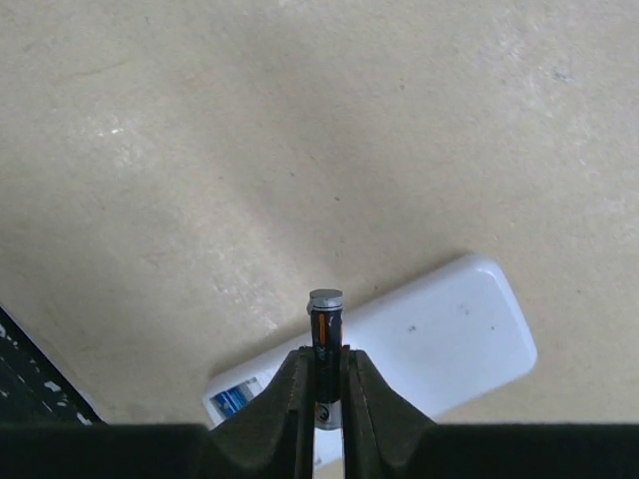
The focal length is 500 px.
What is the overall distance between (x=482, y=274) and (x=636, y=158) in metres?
0.08

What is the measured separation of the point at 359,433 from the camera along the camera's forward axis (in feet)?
0.26

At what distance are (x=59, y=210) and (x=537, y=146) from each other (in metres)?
0.19

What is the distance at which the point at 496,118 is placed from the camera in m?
0.19

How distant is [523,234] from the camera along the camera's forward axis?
199mm

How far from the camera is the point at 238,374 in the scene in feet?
0.66

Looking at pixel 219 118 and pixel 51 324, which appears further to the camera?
pixel 51 324

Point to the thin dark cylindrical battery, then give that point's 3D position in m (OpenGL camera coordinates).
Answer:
(325, 322), at (0.002, -0.023, -0.139)

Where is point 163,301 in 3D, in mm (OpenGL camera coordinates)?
(-65, -26, -208)

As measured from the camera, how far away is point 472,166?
19.3 centimetres

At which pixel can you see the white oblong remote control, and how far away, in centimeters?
(426,334), 19.0 centimeters

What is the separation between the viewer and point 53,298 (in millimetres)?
209

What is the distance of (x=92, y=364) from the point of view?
215mm

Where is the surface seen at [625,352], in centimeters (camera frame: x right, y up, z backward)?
(13.4, -4.9, -21.0)

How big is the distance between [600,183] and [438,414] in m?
0.11

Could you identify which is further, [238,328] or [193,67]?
[238,328]

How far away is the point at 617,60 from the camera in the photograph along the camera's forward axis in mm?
184

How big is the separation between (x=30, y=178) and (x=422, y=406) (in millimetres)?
179
